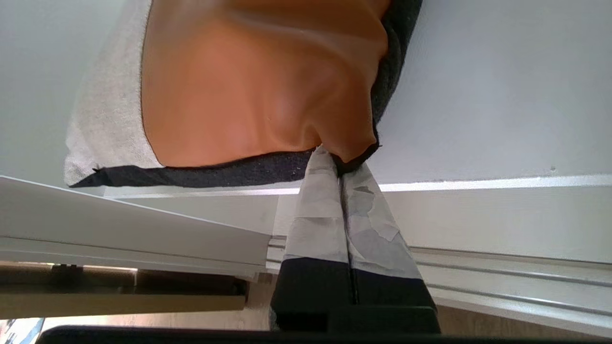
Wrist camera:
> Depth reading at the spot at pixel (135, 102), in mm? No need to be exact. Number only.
254
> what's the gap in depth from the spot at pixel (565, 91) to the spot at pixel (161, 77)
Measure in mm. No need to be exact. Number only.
64
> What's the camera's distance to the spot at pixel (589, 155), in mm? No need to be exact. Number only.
149
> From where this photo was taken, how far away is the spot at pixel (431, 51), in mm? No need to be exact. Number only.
216
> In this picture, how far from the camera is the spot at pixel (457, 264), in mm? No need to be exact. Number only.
546
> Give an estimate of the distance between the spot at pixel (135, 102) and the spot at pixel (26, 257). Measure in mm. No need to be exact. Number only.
421
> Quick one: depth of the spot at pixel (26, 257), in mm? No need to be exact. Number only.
479
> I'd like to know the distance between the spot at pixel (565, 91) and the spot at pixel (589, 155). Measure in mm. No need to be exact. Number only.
37
